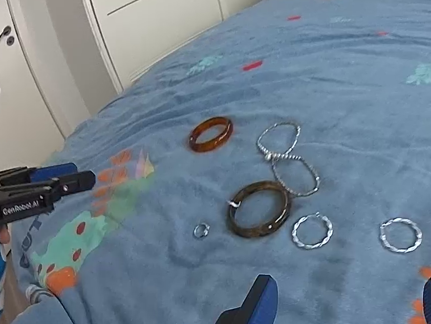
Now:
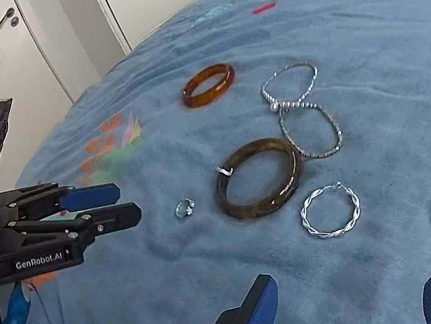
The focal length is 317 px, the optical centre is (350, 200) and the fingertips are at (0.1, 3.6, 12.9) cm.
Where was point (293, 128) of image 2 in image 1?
[283, 174]
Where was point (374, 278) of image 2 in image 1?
[342, 272]
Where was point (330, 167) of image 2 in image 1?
[311, 203]
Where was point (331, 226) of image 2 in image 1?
[313, 241]
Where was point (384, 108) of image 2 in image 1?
[348, 161]
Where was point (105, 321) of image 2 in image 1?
[134, 314]
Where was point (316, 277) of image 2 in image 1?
[303, 274]
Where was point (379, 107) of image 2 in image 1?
[345, 160]
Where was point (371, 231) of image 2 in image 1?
[339, 244]
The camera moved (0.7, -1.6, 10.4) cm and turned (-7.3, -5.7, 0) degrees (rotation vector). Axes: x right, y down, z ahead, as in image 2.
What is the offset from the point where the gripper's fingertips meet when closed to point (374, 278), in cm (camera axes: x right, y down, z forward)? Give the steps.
In image 1: (342, 272)
Lens distortion: small
With the camera's turn undone = (342, 272) rotated by (7.3, 5.7, 0) degrees = (373, 231)
Disparity in y = 231 - 278 = -47 px
Pixels from centre = 231 - 200 = 31 px
Depth = (focal length * move down - pixels from centre * move ahead) / disparity = (317 * (-1.6) - 31 * 10.4) / (-47) = (-507.2 - 322.4) / (-47) = -829.6 / (-47) = 17.7 cm
Right of the camera = (x - centre x) * depth / focal length = (374 - 350) * 17.7 / 317 = 1.3 cm
Down from the camera = (y - centre y) * depth / focal length = (278 - 200) * 17.7 / 317 = 4.4 cm
Offset = (right, down, depth) - fingertips = (1.3, 4.4, 17.7) - (0.1, 3.6, 12.9) = (1.2, 0.8, 4.8) cm
Would closing now pinch that exact spot? no
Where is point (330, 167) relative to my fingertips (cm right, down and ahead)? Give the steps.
In image 1: (311, 203)
Lens distortion: small
With the camera's turn undone = (311, 203) rotated by (7.3, 5.7, 0) degrees = (343, 163)
Disparity in x = 343 - 330 = 13 px
Pixels from centre = 343 - 350 = -7 px
Depth = (focal length * move right - pixels from centre * move ahead) / disparity = (317 * 0.7 - (-7) * 10.4) / 13 = (221.9 - (-72.8)) / 13 = 294.7 / 13 = 22.7 cm
Right of the camera = (x - centre x) * depth / focal length = (330 - 350) * 22.7 / 317 = -1.4 cm
Down from the camera = (y - centre y) * depth / focal length = (167 - 200) * 22.7 / 317 = -2.4 cm
Offset = (right, down, depth) - fingertips = (-1.4, -2.4, 22.7) - (0.1, 3.6, 12.9) = (-1.5, -6.0, 9.8) cm
Would closing now pinch that exact spot? no
